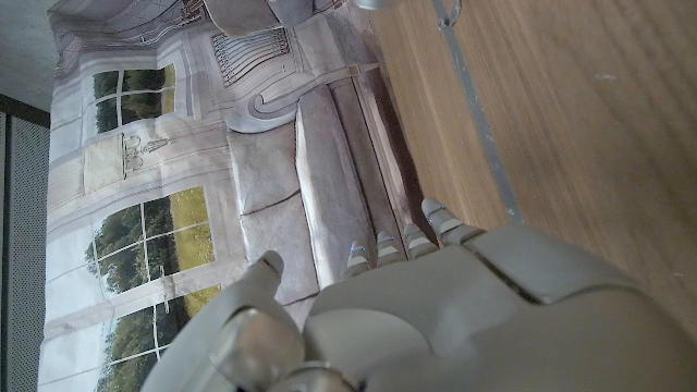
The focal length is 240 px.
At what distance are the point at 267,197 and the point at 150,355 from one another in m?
0.34

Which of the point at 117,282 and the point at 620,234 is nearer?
the point at 620,234

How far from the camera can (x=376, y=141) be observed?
19.47 inches

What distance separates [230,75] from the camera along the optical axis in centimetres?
59.8

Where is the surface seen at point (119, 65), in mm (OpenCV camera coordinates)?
(-574, -321, 621)

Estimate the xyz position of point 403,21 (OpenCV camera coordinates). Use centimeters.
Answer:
(8.7, -24.0, 35.0)

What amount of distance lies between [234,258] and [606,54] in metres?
0.54

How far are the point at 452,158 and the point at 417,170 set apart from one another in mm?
179

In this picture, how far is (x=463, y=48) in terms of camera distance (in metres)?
0.22

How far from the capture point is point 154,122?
562 millimetres

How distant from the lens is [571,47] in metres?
0.12

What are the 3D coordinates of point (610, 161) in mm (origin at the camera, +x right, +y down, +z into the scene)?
(130, -18, 118)

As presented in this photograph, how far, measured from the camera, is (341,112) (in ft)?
1.67

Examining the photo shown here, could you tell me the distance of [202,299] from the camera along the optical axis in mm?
474

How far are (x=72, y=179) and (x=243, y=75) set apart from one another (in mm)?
446

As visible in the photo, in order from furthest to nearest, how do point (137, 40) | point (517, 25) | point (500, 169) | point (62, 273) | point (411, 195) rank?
point (137, 40)
point (62, 273)
point (411, 195)
point (500, 169)
point (517, 25)

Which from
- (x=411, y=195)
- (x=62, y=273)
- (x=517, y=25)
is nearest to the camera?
(x=517, y=25)

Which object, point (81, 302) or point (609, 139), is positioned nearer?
point (609, 139)

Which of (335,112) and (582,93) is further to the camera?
(335,112)

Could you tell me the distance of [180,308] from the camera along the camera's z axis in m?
0.46

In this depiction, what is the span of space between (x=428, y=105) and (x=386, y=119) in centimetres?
17.9

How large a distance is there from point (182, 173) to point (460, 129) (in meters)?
0.54

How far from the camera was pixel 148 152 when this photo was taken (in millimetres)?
539
